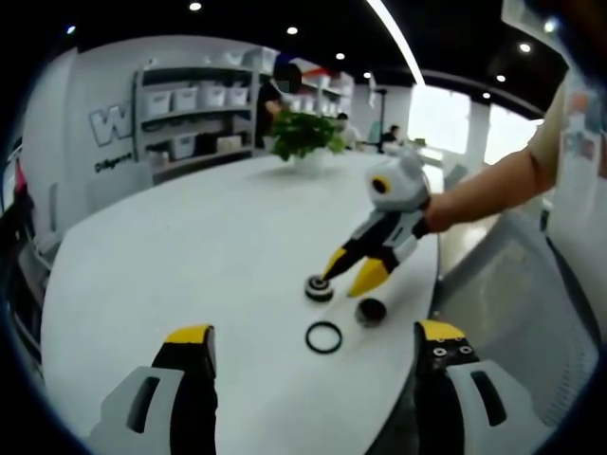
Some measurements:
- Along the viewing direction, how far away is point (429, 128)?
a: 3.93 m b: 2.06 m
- a
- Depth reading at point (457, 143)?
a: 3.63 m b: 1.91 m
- a
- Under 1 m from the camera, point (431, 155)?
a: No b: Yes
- a
